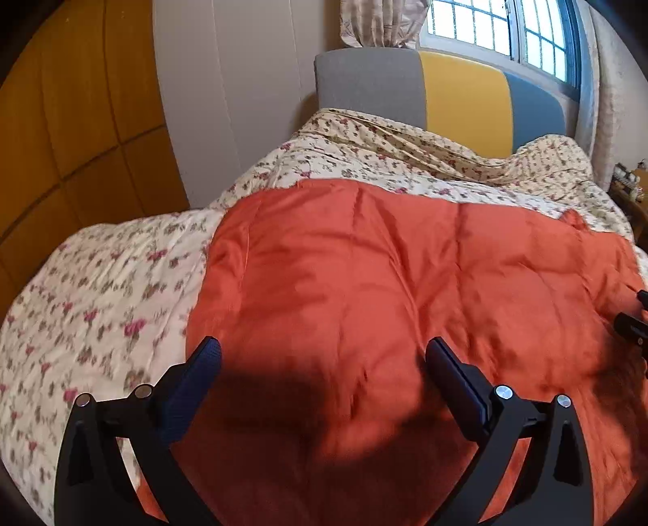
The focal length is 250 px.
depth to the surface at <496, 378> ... 0.091 meters.
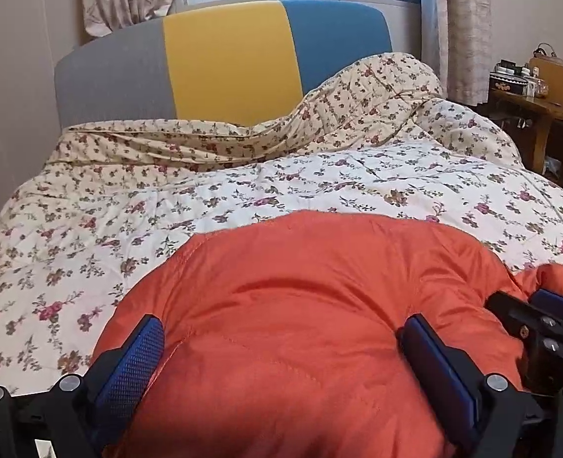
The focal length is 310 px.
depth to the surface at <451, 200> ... 0.323 meters.
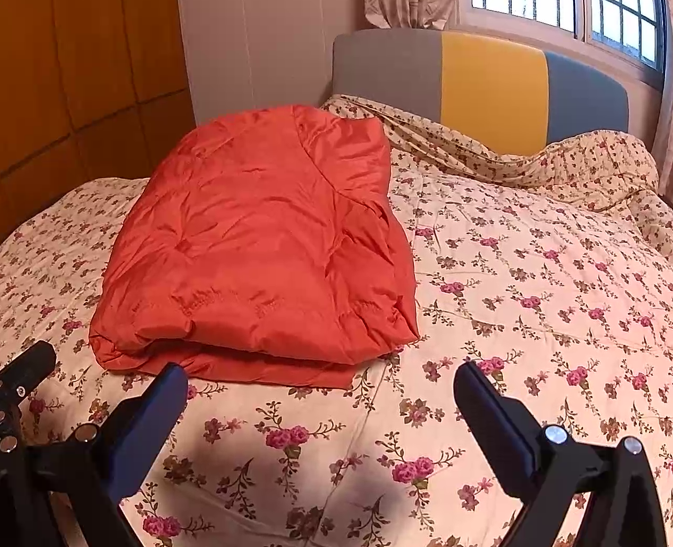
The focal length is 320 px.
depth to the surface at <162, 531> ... 0.144 meters.
